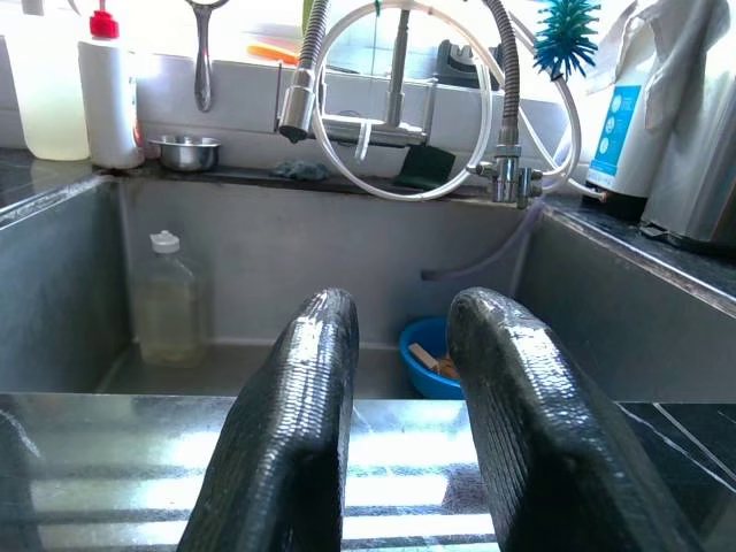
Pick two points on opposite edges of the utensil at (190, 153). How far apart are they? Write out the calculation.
Actual size ≈ 6.3 cm
Endpoints: (162, 152), (218, 155)
Apparent size = √((218 - 162)² + (155 - 152)²) = 56 px
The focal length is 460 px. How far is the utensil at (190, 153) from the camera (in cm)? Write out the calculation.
Distance from the camera = focal length · actual size / apparent size = 460 · 6.3 / 56 = 51.8 cm
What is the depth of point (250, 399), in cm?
6.3
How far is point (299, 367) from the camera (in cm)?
6.6
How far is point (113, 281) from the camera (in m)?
0.53
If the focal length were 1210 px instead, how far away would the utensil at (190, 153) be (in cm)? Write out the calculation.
Distance from the camera = focal length · actual size / apparent size = 1210 · 6.3 / 56 = 136.1 cm
